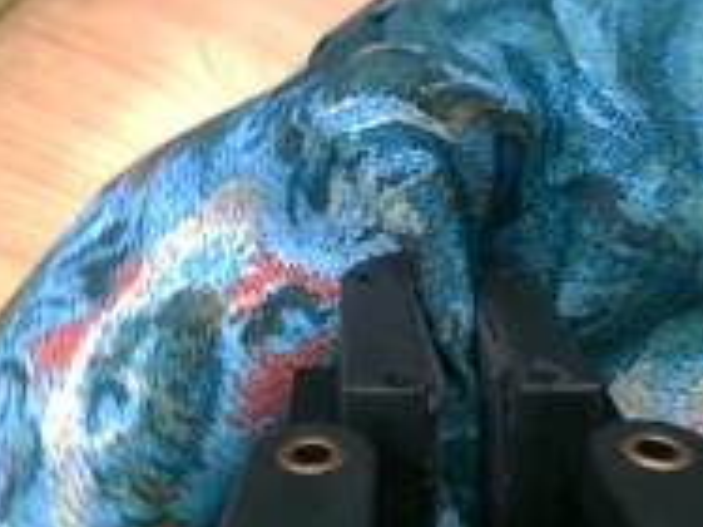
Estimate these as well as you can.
Report the depth value at the point at (505, 340). Use centimeters.
About 8.4 centimetres

Report the depth value at the point at (1, 261). Use centimeters.
About 23.1 centimetres

Report the depth value at the point at (362, 348). Use centimeters.
About 8.1 centimetres

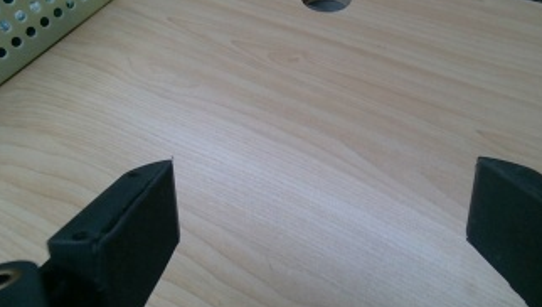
Report the depth value at the point at (389, 115). Use centimeters.
About 27.6 centimetres

Report the depth value at the point at (2, 159). Use centimeters.
About 27.3 centimetres

Report the depth value at the point at (307, 152). Use centimeters.
About 26.1 centimetres

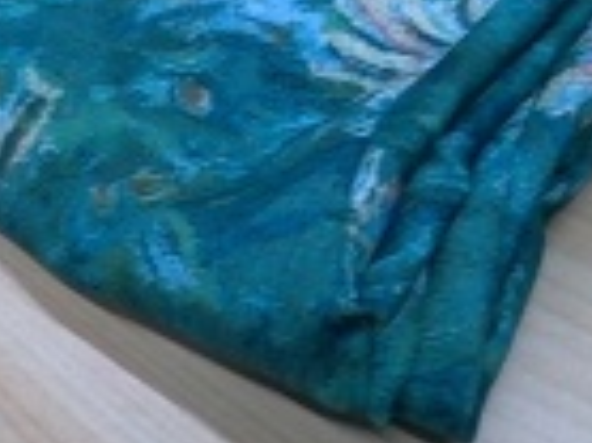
Report the depth value at the point at (432, 313). Use centimeters.
About 16.2 centimetres

Report the depth value at the point at (376, 151). Use centimeters.
About 16.9 centimetres

Report the depth value at the point at (227, 155). Use centimeters.
About 19.6 centimetres

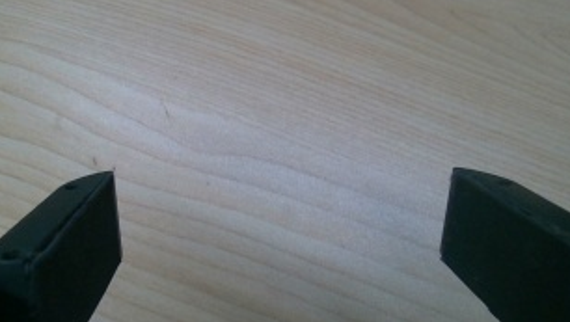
Report the depth value at the point at (49, 233). Use centimeters.
About 6.4 centimetres

Report the depth value at the point at (6, 298). Use centimeters.
About 5.7 centimetres

Report the depth value at the point at (408, 274). Use centimeters.
About 14.1 centimetres

